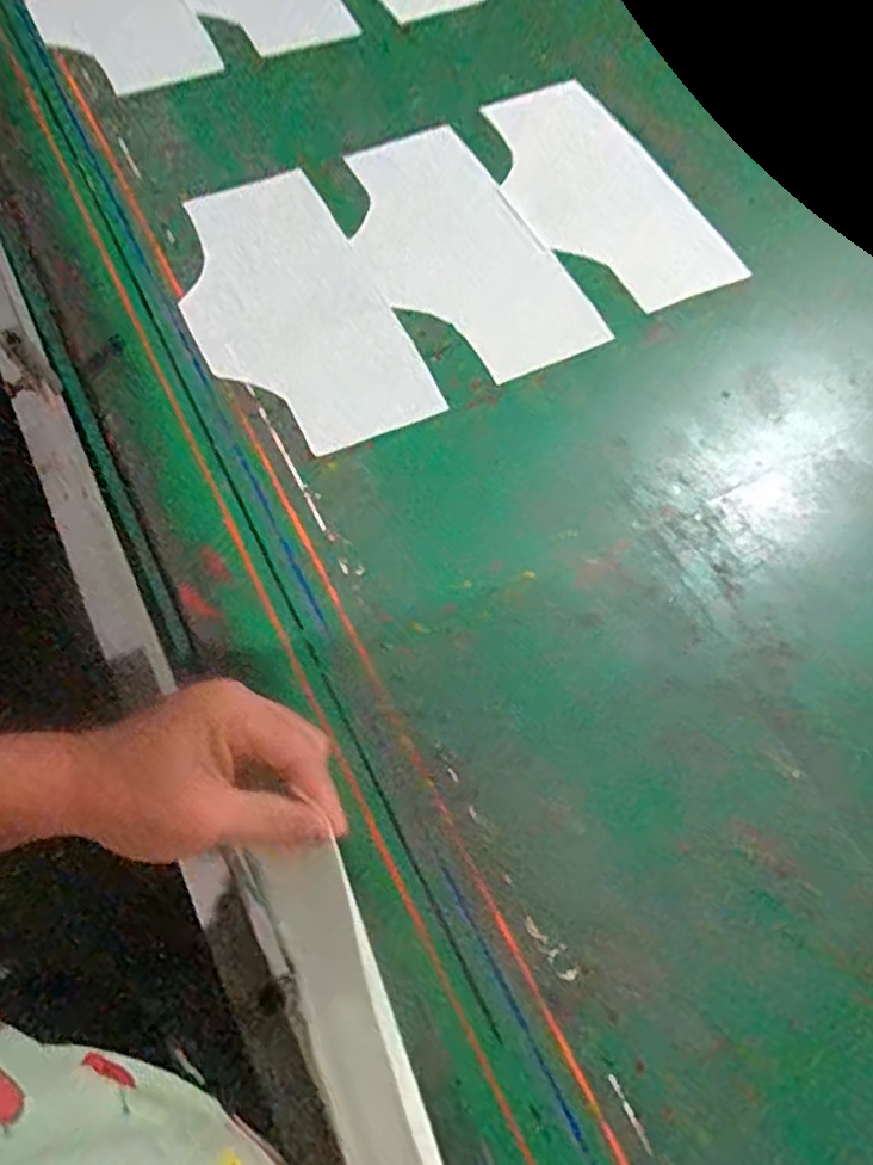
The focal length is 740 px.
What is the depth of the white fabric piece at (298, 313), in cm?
66.8
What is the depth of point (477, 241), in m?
0.71
